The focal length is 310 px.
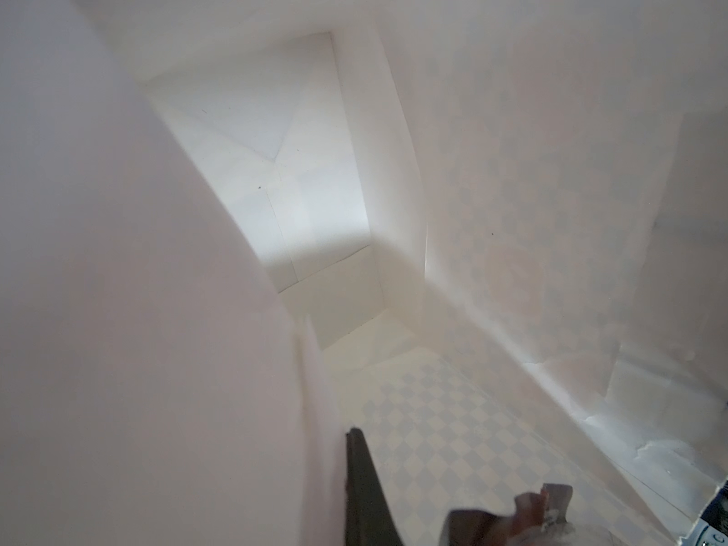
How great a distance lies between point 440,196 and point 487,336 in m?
0.12

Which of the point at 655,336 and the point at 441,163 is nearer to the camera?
the point at 655,336

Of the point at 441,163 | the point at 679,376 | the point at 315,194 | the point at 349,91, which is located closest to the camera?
the point at 679,376

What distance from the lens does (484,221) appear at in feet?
0.73

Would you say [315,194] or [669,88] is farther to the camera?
[315,194]

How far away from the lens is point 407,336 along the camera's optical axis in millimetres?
341

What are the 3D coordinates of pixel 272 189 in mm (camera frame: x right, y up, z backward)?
(-83, 71, -270)

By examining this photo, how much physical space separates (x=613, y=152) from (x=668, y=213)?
0.04m

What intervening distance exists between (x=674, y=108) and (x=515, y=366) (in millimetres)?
176

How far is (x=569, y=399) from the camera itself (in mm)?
221

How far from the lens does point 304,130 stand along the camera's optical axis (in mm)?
263

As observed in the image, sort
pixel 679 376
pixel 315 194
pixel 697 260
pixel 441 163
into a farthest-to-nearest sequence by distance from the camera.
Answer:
pixel 315 194, pixel 441 163, pixel 679 376, pixel 697 260

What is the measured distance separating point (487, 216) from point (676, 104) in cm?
9.9

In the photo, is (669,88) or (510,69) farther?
(510,69)

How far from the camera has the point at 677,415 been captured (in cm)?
17.6

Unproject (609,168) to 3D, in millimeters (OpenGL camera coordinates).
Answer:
(118, 47, -157)

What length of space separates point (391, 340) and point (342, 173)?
173mm

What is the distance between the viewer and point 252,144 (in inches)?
9.74

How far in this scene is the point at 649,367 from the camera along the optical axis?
179 millimetres

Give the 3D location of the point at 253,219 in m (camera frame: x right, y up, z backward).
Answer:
(-0.101, 0.045, -0.271)

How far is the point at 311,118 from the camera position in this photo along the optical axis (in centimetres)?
26.2

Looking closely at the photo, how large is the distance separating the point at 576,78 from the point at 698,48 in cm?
3.7

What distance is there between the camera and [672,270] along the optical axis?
158 millimetres
